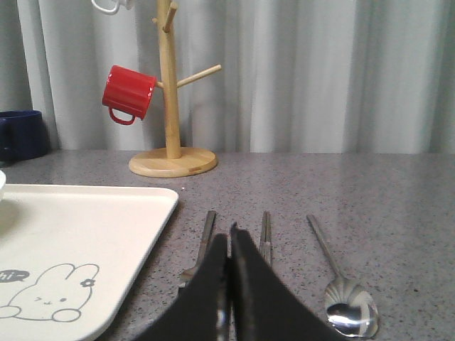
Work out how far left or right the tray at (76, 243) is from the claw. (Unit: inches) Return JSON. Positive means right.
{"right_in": -6.0}
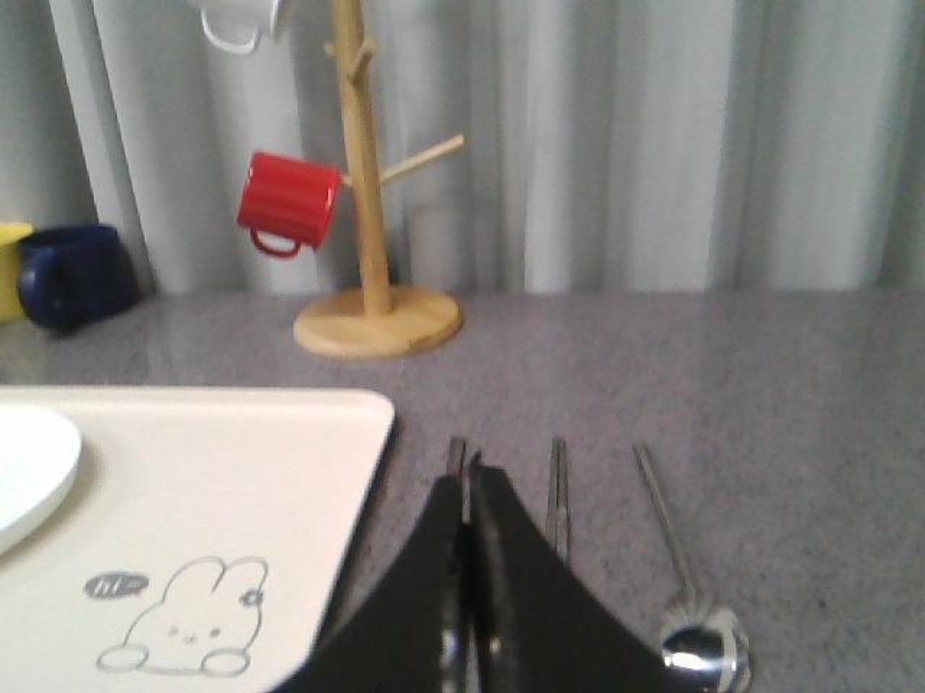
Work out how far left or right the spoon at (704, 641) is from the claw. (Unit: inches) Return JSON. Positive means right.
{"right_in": 4.0}
